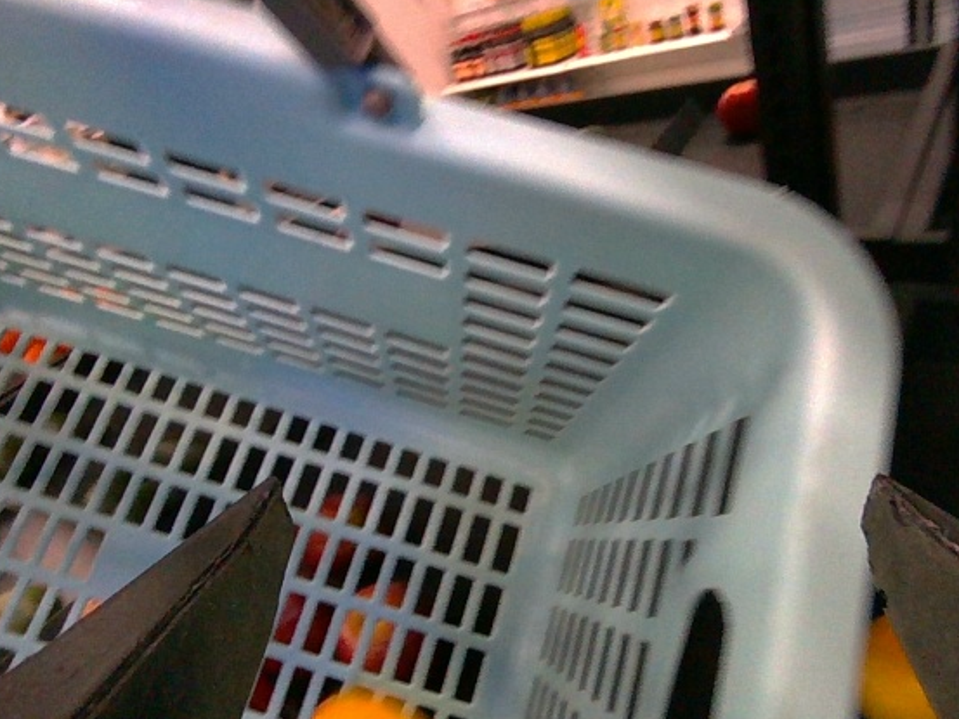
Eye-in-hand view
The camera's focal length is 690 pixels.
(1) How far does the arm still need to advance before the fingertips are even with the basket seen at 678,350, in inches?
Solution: About 3.7 in.
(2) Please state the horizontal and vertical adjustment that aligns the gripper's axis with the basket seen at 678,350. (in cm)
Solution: You'd move 4.1 cm to the right and 3.2 cm down.
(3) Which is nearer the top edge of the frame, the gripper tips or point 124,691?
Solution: The gripper tips are nearer the top of the frame than point 124,691.
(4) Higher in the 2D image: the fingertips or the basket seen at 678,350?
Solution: The basket seen at 678,350 is higher in the 2D image.
